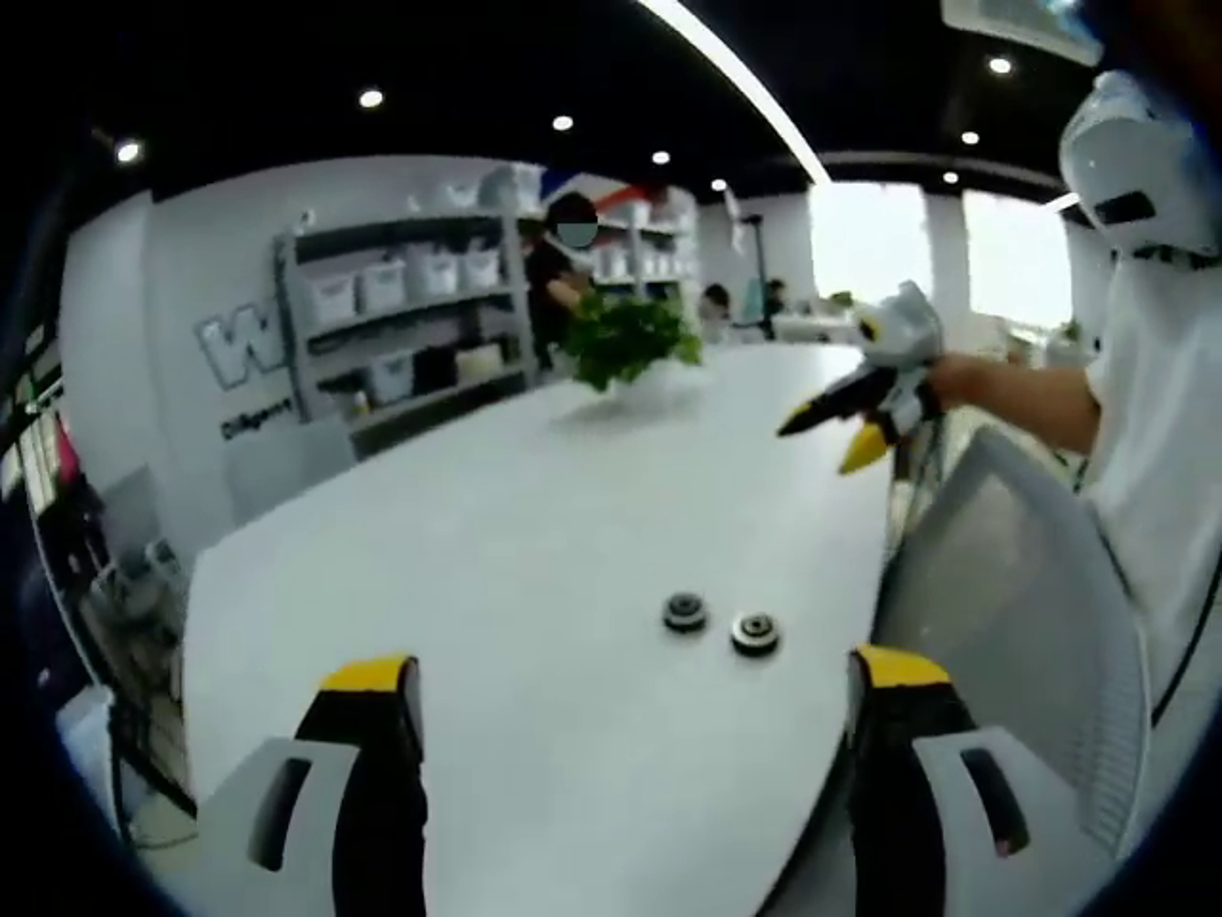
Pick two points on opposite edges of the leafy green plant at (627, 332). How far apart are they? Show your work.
Actual size: about 28.4 cm
Edges: (566, 351), (682, 317)
Size in pixels = sqrt((682 - 566)^2 + (351 - 317)^2) = 121 px
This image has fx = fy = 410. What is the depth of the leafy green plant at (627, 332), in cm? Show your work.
Distance = focal length * actual size / size in pixels = 410 * 28.4 / 121 = 96.2 cm
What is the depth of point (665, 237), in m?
3.961
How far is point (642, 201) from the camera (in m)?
3.326
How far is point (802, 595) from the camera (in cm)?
36.3
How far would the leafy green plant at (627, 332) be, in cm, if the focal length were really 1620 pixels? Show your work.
Distance = focal length * actual size / size in pixels = 1620 * 28.4 / 121 = 380.2 cm
